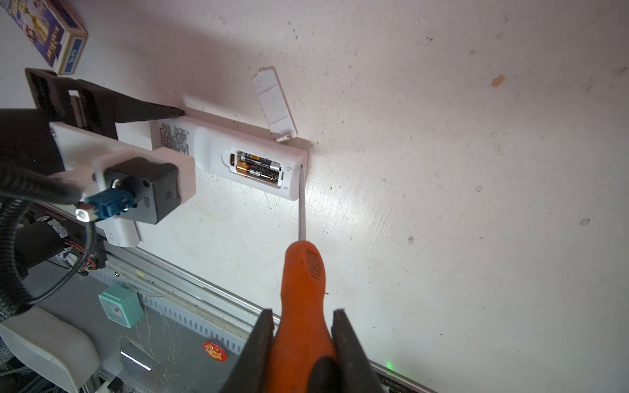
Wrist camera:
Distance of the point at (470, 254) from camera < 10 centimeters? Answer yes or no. no
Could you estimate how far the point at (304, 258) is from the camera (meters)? 0.105
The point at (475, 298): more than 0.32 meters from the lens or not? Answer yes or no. no
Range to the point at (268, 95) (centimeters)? 20.7
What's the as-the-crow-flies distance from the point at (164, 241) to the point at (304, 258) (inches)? 12.4
